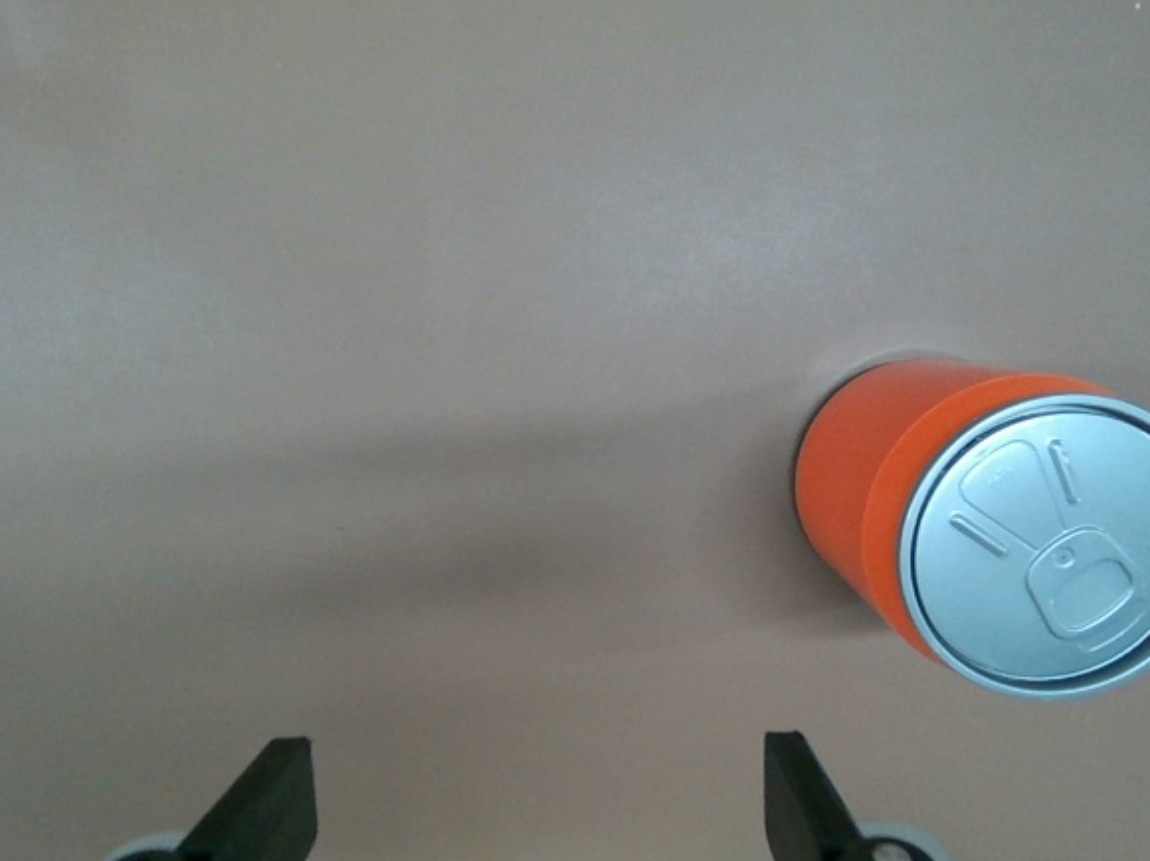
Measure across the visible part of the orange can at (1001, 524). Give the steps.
Actual size ~ 16.4 cm
Edge pixels: (932, 658), (1078, 380)
Apparent size = sqrt((1078 - 932)**2 + (658 - 380)**2) = 314 px
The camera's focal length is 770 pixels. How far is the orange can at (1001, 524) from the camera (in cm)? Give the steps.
Distance from the camera = focal length * actual size / apparent size = 770 * 16.4 / 314 = 40.2 cm
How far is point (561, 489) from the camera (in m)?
0.608
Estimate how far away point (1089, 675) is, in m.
0.415
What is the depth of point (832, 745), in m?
0.641
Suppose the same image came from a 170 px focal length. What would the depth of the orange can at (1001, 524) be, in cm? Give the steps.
Distance from the camera = focal length * actual size / apparent size = 170 * 16.4 / 314 = 8.9 cm
